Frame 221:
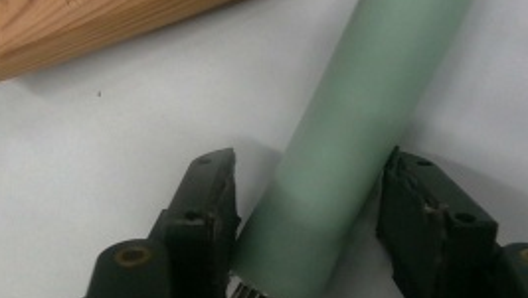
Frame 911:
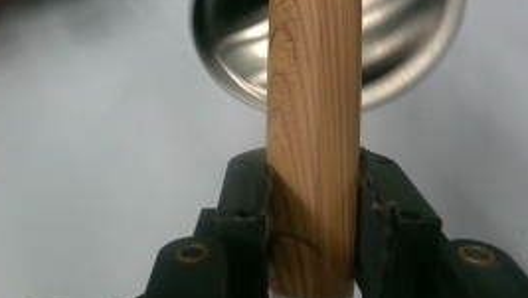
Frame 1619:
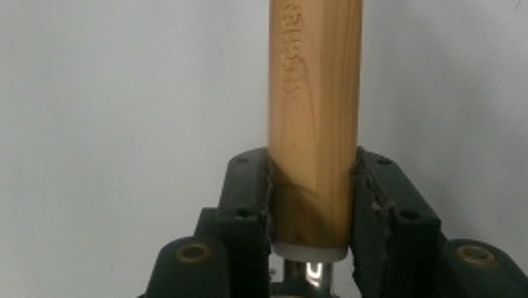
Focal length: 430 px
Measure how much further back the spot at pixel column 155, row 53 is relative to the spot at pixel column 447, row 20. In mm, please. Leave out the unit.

27

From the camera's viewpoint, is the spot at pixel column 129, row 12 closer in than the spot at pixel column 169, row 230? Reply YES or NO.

NO.

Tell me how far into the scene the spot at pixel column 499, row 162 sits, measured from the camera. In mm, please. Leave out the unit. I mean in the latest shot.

152

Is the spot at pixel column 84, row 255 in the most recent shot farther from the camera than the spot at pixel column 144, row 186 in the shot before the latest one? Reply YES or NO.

NO.

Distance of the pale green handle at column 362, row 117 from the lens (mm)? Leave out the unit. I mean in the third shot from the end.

102

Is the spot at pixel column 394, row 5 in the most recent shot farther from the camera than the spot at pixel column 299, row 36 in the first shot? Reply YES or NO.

YES.

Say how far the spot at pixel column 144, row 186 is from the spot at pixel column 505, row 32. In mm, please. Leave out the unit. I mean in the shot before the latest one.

194

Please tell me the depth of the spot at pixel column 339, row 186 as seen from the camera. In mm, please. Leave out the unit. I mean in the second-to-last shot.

92

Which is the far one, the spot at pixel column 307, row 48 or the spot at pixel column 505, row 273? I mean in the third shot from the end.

spot at pixel column 307, row 48

